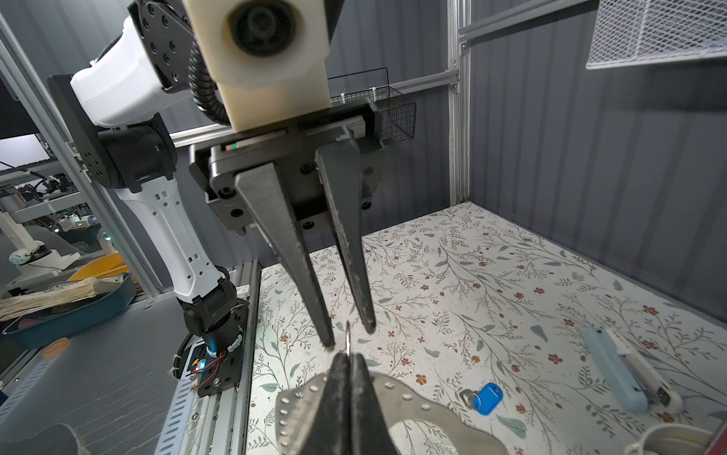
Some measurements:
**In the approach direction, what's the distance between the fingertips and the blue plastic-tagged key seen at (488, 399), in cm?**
14.7

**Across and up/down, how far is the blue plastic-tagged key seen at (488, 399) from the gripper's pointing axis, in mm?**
right: 194 and down: 275

